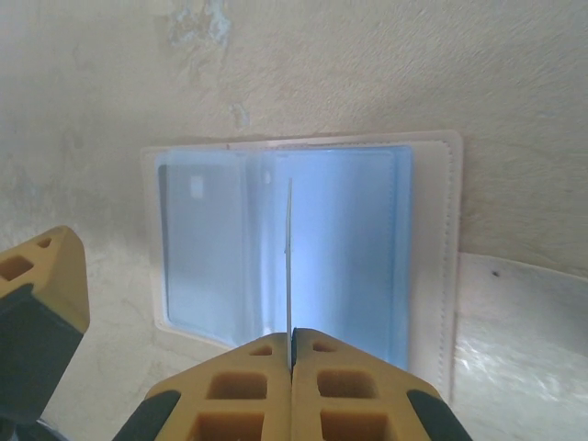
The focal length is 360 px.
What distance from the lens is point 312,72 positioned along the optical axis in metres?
0.15

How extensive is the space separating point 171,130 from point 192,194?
37mm

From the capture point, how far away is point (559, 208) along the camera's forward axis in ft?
0.36

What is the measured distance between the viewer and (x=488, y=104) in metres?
0.12

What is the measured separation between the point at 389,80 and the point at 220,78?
8.2cm

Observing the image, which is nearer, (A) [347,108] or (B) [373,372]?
(B) [373,372]

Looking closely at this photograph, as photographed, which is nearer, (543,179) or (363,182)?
(543,179)

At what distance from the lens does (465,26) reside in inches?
4.56

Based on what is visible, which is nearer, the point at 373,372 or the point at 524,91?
the point at 373,372

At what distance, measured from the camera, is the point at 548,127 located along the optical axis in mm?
108

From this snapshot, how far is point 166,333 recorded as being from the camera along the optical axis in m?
0.22

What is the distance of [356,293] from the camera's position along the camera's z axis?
14.6cm

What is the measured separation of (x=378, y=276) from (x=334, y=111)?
2.63 inches

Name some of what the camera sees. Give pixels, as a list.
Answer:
- thin credit card (288, 258)

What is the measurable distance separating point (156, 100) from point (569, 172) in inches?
7.41

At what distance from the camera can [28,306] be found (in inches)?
4.57

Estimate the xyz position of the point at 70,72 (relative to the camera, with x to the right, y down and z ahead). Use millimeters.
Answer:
(-148, -97, 239)

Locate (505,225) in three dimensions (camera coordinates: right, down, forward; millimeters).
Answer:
(69, 2, 117)
